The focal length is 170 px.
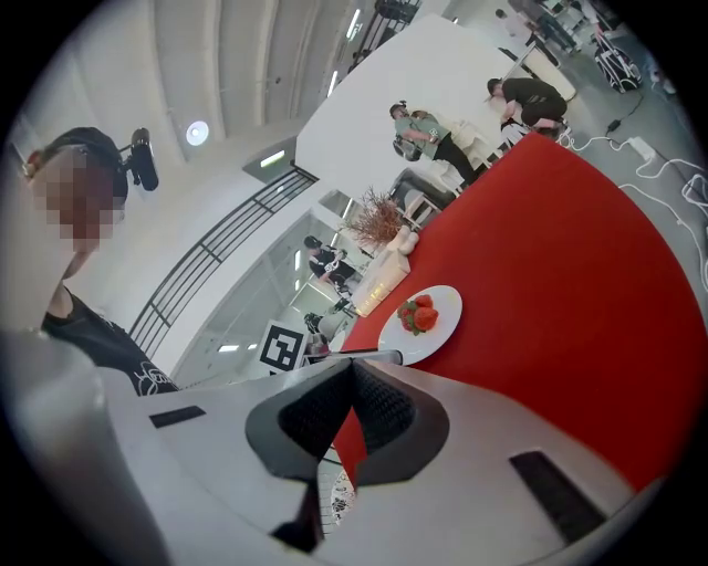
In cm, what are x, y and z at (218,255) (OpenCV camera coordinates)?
(-254.0, -42.8, 261.6)

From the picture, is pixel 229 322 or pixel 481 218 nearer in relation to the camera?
pixel 481 218

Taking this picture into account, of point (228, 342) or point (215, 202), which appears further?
point (228, 342)

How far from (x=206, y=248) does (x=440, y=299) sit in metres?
3.796

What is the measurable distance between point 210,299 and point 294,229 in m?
2.171

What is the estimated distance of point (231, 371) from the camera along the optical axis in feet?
13.620

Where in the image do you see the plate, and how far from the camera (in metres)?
[426,337], 0.216 metres

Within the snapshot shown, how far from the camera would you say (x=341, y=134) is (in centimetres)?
261.7

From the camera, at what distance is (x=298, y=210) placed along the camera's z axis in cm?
332.5

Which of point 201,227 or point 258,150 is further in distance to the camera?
point 258,150

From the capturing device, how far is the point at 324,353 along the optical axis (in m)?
0.196

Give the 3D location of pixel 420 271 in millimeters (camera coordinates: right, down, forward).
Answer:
(162, -18, 387)

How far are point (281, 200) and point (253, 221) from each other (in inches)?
33.05

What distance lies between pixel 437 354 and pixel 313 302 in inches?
206.30

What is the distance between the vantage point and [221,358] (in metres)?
3.433

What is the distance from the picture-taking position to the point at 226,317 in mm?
2942

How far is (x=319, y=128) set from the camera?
2.709 m

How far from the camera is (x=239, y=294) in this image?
2.985 m
